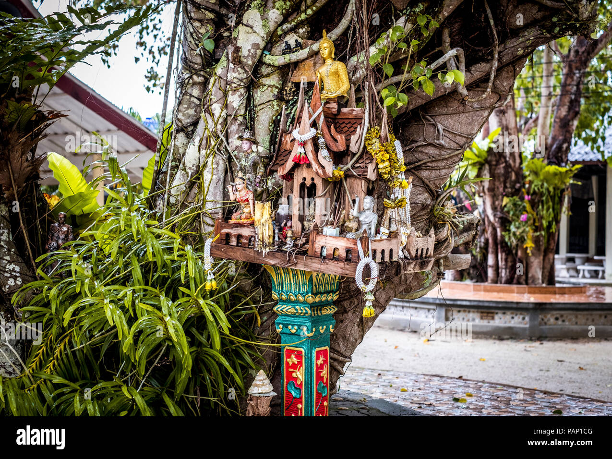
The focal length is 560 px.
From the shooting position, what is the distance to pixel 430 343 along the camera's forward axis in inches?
313

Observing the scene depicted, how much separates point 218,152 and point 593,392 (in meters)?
4.40

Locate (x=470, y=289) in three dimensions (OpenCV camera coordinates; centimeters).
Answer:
(274, 100, 936)

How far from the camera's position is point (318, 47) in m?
3.28

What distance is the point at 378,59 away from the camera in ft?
10.1

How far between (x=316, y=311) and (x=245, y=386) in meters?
0.80

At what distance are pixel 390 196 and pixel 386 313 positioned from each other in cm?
735

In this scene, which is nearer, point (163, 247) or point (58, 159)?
point (163, 247)

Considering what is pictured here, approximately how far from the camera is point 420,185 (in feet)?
12.4

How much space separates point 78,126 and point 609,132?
39.7 ft

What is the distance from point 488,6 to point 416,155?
103 centimetres

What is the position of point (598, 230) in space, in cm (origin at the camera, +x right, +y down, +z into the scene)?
(776, 3, 1494)

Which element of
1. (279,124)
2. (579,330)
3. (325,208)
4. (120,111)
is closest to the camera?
(325,208)

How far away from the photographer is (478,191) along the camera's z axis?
9392 millimetres

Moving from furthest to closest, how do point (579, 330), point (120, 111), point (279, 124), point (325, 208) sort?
1. point (579, 330)
2. point (120, 111)
3. point (279, 124)
4. point (325, 208)

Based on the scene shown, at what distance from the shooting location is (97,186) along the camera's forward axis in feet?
12.9

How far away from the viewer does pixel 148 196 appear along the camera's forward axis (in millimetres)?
3329

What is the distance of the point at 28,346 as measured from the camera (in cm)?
330

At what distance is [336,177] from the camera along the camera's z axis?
2.87 metres

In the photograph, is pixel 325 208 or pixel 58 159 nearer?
pixel 325 208

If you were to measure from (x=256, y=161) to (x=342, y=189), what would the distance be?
73cm

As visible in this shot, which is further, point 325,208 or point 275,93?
point 275,93

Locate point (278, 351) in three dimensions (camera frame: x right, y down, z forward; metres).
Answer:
(-0.17, 0.75, 3.45)
